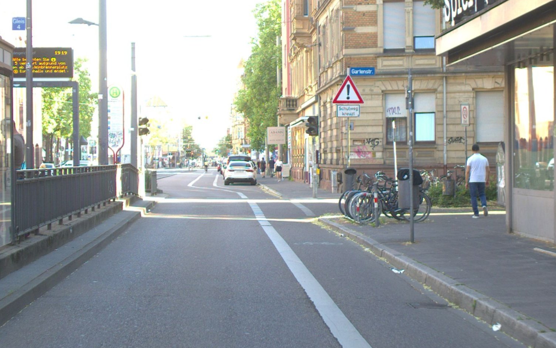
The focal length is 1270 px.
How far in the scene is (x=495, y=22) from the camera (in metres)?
18.9

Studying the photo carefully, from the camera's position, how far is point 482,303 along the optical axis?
1329cm

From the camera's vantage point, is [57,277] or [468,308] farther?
[57,277]

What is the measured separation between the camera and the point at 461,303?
1434cm

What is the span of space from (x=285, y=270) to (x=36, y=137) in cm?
424

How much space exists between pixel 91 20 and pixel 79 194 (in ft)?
35.8

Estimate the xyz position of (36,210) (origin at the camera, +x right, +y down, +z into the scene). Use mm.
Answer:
(-3311, 492, 17363)

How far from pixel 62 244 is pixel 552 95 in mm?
8106

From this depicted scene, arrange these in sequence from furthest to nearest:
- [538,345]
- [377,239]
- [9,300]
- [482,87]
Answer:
1. [482,87]
2. [377,239]
3. [9,300]
4. [538,345]

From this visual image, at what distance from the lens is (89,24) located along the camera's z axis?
32.4m

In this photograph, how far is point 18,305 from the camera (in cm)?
1216

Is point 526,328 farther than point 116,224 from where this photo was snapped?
No

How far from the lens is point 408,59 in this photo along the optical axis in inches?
2006

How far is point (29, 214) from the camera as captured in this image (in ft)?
55.0

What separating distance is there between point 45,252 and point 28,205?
2.51 feet

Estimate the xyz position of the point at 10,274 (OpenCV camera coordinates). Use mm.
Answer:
(-3029, 1128, 14318)

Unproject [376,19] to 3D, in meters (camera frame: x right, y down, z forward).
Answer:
(3.97, -6.16, 51.21)

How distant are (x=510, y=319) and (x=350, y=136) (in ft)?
143

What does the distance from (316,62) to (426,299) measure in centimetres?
5871

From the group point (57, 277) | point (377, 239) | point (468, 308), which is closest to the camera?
point (468, 308)

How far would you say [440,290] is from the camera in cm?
1569

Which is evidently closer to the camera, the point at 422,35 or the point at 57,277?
the point at 57,277

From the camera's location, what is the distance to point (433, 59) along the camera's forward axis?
50680 millimetres
